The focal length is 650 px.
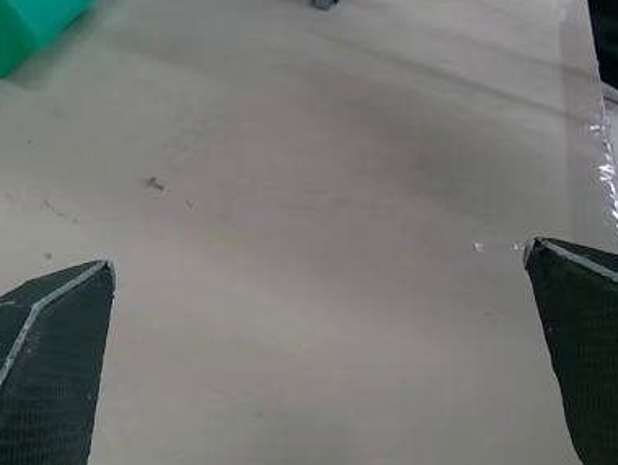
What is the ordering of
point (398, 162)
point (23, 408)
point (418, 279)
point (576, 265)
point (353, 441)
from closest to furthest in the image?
point (23, 408) < point (576, 265) < point (353, 441) < point (418, 279) < point (398, 162)

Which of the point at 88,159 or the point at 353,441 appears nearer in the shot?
the point at 353,441

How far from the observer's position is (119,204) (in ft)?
0.699

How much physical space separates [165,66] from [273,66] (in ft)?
0.171

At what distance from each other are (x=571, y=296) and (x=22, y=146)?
202mm

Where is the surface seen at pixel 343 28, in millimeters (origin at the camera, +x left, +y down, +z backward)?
(-19, -115, -366)

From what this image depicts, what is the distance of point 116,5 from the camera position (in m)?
0.337

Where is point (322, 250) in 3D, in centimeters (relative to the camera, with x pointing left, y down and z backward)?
(-0.4, 0.6, -21.1)

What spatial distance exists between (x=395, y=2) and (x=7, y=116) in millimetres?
261

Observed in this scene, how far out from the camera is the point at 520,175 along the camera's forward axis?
0.271m

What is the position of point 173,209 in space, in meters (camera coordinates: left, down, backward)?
(0.046, -0.008, -0.216)

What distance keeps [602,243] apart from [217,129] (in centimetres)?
15.2

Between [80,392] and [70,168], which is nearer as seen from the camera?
[80,392]

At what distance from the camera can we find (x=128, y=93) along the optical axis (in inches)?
10.67

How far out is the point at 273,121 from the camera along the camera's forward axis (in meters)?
0.273

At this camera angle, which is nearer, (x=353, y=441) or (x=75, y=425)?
(x=75, y=425)

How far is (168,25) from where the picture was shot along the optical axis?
1.078 feet

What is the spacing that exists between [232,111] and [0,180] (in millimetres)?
101

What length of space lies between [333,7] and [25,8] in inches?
7.73

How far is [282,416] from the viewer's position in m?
0.157

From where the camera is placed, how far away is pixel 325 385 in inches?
6.53

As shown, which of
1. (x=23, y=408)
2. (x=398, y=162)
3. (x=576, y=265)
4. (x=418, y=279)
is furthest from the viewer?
(x=398, y=162)

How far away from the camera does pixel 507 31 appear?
404mm
